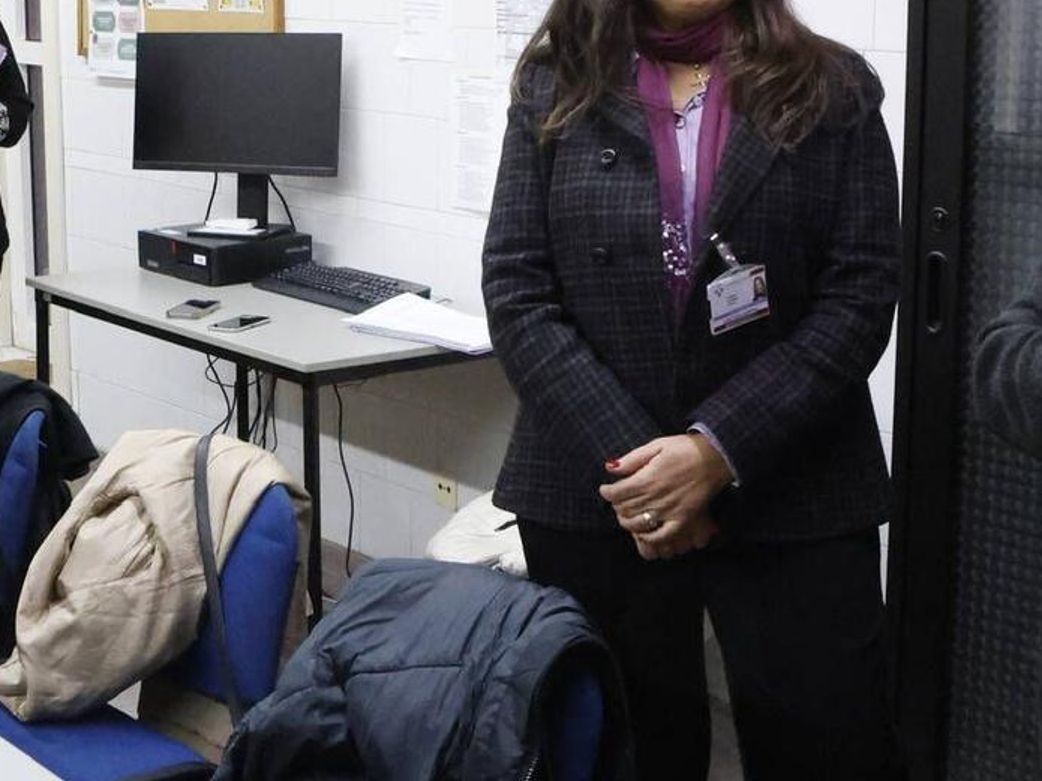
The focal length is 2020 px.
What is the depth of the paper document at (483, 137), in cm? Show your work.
Edges: (482, 75), (476, 212)
Actual span ≈ 28.7 cm
Span in the image = √((482 - 476)² + (212 - 75)²) = 137 px
Depth = focal length · actual span / span in the image = 2020 · 28.7 / 137 = 423.2 cm
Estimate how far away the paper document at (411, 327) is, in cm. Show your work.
Edges: (350, 317), (491, 349)
Actual span ≈ 28.3 cm
Span in the image = √((491 - 350)² + (349 - 317)²) = 145 px
Depth = focal length · actual span / span in the image = 2020 · 28.3 / 145 = 394.2 cm
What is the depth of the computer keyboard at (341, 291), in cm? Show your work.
Edges: (255, 281), (429, 296)
Actual span ≈ 37.4 cm
Span in the image = √((429 - 255)² + (296 - 281)²) = 175 px
Depth = focal length · actual span / span in the image = 2020 · 37.4 / 175 = 431.7 cm
